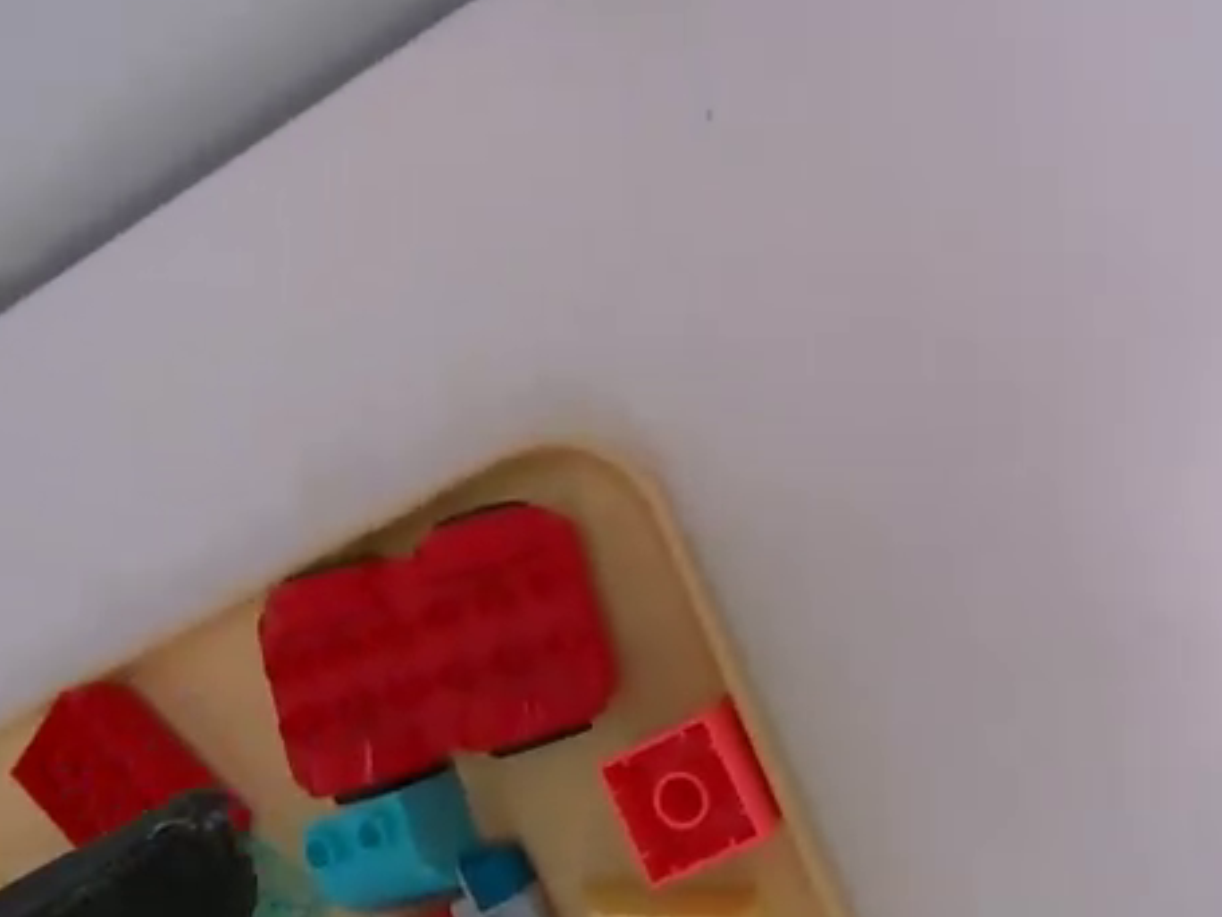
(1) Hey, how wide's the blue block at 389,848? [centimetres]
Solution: Approximately 4.0cm.
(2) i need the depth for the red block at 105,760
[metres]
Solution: Roughly 0.295m.
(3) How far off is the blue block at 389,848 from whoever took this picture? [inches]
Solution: It's roughly 10.3in from the lens.
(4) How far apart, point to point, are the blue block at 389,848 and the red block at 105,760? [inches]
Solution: Somewhere around 3.9in.
